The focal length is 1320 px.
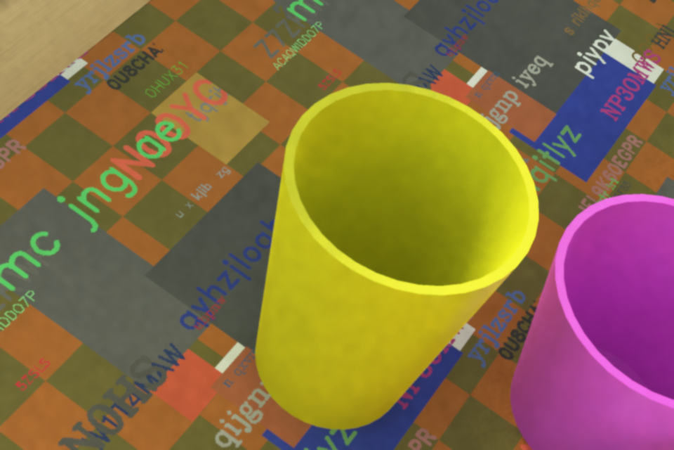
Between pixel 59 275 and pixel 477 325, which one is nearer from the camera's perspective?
pixel 59 275

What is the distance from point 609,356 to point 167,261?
0.175 m

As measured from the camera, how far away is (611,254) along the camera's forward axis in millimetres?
480

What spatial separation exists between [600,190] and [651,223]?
101mm

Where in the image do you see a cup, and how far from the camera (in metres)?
(397, 220), 0.466 metres

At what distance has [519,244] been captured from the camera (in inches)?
15.75

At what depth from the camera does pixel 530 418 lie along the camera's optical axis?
0.476 metres

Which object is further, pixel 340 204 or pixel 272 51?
pixel 272 51

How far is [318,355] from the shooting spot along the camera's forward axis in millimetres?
427

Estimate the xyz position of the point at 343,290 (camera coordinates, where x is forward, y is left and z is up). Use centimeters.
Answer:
(38.9, -0.2, -1.9)

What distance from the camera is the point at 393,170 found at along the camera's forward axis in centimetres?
45.0

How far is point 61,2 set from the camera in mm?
579

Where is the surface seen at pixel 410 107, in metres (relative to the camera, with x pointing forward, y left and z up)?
(0.430, -0.024, 0.038)

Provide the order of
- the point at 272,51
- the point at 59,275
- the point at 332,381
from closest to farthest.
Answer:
the point at 332,381 → the point at 59,275 → the point at 272,51

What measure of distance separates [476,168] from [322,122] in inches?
2.16

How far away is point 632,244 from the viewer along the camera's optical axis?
1.567 ft

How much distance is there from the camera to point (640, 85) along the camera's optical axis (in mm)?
617
